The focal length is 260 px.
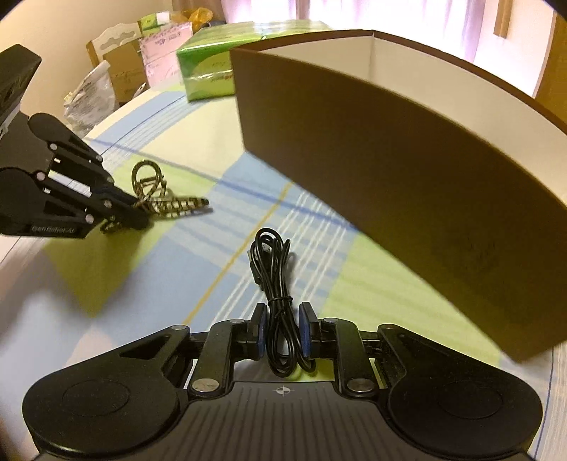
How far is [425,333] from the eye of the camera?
0.15m

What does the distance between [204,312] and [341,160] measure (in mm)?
136

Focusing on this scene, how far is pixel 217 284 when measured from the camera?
0.18 m

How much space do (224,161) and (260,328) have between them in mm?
205

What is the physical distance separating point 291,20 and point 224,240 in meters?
0.49

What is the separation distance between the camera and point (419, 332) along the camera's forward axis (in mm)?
150

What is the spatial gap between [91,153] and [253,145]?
15.5 cm

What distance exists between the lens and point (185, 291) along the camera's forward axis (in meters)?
0.17

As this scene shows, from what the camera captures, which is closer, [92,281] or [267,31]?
[92,281]

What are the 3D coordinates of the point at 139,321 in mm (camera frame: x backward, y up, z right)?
(-160, -55, -100)

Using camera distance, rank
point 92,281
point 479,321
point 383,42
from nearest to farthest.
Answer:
point 479,321
point 92,281
point 383,42

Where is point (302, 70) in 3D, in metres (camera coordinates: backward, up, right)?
(-0.139, 0.108, 0.012)

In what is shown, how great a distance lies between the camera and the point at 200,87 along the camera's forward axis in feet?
1.11

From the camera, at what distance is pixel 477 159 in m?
0.09

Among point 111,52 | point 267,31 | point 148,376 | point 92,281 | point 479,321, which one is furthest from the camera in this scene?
point 111,52

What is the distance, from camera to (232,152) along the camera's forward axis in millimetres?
269

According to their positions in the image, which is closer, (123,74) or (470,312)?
(470,312)

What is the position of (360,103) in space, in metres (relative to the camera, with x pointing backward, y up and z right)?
(-0.125, 0.077, 0.043)

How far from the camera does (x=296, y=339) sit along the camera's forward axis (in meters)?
0.13

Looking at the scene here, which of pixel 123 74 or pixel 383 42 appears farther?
pixel 123 74

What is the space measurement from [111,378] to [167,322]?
0.12 metres

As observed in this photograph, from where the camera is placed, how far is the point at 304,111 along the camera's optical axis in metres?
0.16

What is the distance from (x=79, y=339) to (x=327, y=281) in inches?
7.65
